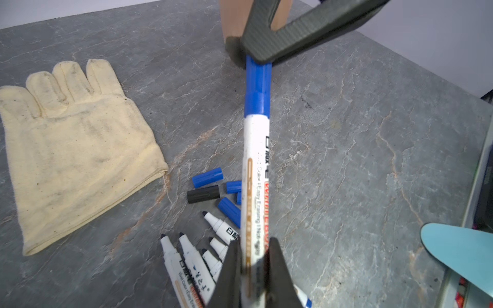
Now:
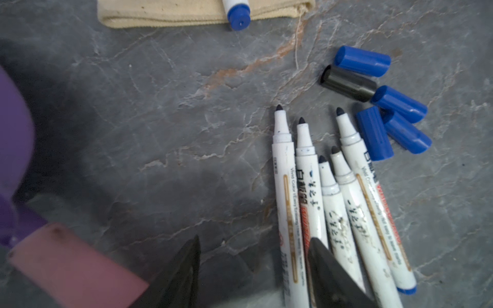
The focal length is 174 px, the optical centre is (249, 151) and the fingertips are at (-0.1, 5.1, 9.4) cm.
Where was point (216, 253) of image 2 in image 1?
out of view
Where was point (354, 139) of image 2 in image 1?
[217, 225]
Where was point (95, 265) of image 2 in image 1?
out of view
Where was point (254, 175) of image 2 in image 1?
[162, 293]
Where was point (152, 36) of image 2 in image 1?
[66, 241]
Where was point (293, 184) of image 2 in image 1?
[184, 284]
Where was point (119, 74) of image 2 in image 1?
[42, 282]
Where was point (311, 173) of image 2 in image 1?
[194, 267]
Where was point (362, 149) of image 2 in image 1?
[225, 228]
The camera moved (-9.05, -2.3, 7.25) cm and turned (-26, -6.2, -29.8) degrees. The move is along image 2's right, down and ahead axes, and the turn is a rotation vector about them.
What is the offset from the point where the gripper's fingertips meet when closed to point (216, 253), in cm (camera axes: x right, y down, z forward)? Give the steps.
Match in image 1: out of view, so can't triangulate
Depth: about 10.8 cm
Right of the camera: about -2.1 cm
Down from the camera: about 5.9 cm
From the fingertips = (right, down, depth) - fingertips = (-2.1, 5.9, 10.8) - (-0.1, 5.1, 9.4) = (-2.0, 0.8, 1.4) cm
Between the fingers? maybe
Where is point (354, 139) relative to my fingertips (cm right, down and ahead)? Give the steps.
Match in image 1: (217, 225)
Lens distortion: small
Without the rotation = (217, 225) rotated by (26, 6.2, 29.8) degrees = (227, 126)
Parallax in x = 227 - 354 = -127 px
Pixels from centre = 227 - 249 = -22 px
Depth = (focal length * move right - pixels from centre * move ahead) / parallax = (174 * (-9.05) - (-22) * 7.25) / (-127) = (-1574.7 - (-159.5)) / (-127) = -1415.2 / (-127) = 11.1 cm
Right of the camera = (x - centre x) * depth / focal length = (354 - 249) * 11.1 / 174 = 6.7 cm
Down from the camera = (y - centre y) * depth / focal length = (139 - 151) * 11.1 / 174 = -0.8 cm
From the fingertips = (right, down, depth) - fingertips = (6.7, -0.8, 11.1) - (-0.1, 5.1, 9.4) = (6.8, -5.9, 1.7) cm
Between the fingers? no
